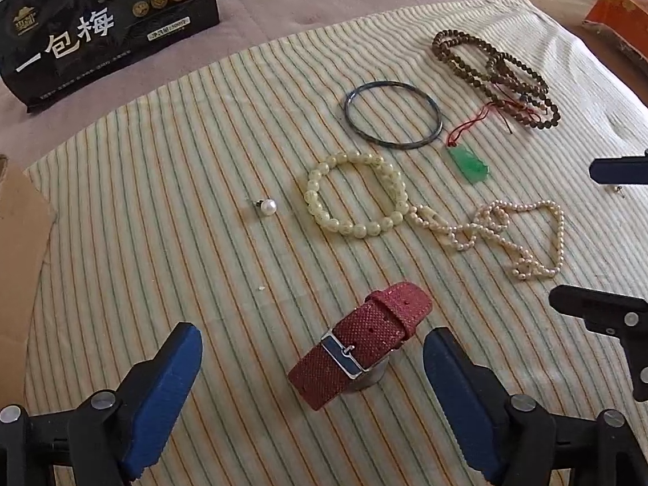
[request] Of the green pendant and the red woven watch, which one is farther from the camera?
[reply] green pendant
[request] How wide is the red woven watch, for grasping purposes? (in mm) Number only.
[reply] 20
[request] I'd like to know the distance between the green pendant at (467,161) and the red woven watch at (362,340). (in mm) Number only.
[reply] 157
